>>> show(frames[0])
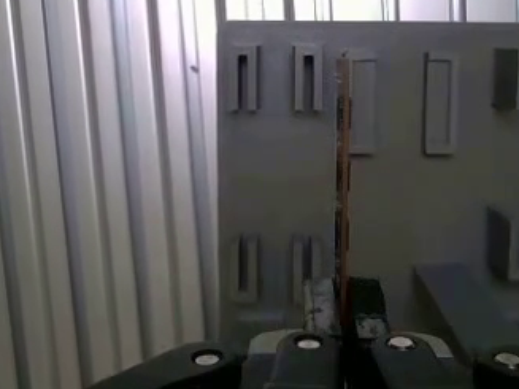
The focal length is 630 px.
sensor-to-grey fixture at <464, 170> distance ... 36.3 cm
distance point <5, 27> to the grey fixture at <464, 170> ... 28.0 cm
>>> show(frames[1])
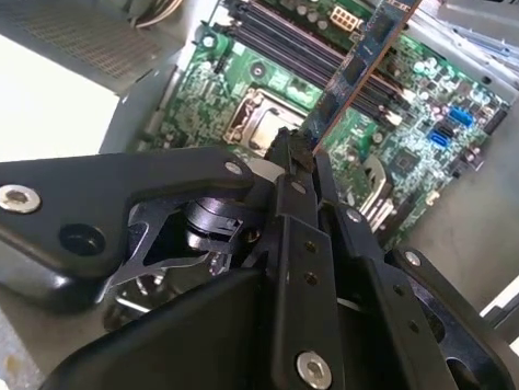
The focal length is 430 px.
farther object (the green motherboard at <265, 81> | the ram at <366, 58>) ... the green motherboard
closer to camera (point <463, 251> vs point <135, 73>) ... point <135, 73>
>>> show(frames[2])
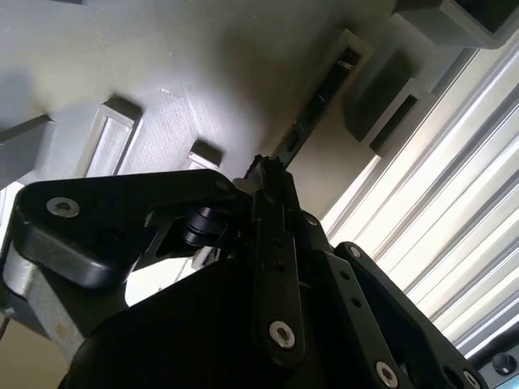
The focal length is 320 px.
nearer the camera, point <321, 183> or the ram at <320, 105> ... the ram at <320, 105>
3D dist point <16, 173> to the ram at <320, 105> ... 15.6 cm
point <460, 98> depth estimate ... 16.9 cm
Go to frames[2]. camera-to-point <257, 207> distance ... 10.8 cm
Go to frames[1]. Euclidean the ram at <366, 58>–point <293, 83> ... 19.6 cm
